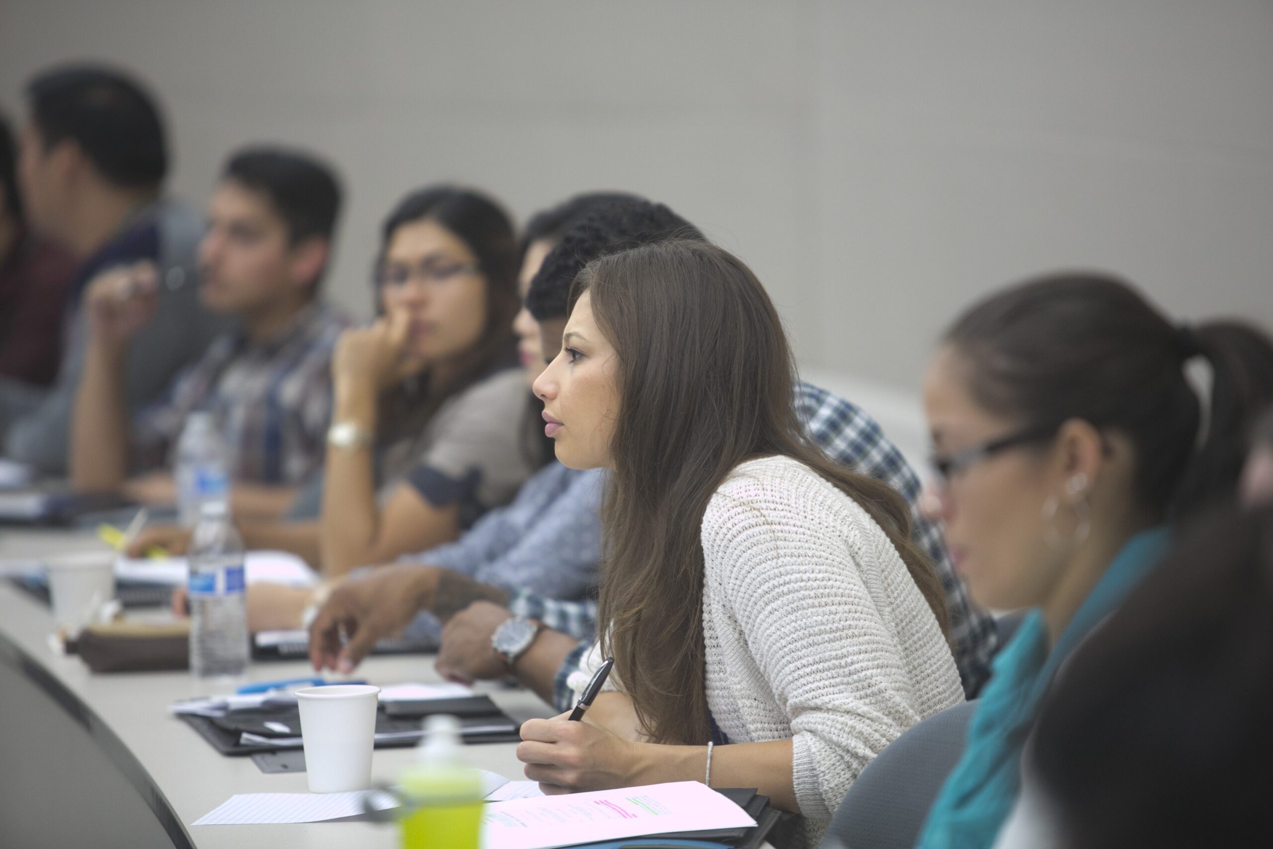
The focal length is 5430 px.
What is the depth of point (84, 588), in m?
5.660
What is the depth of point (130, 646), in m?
5.471
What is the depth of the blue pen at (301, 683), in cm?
534.0
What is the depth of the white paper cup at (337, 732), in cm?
502.2
